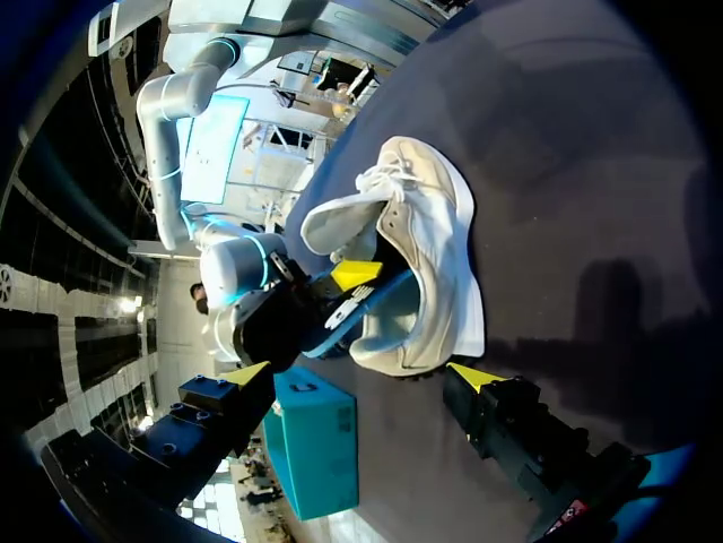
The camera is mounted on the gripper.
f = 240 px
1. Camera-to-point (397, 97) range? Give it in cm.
Maybe 35.8 cm.
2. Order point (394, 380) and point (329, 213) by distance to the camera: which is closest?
That would be point (329, 213).
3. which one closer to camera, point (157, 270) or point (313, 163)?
Point (313, 163) is nearer.
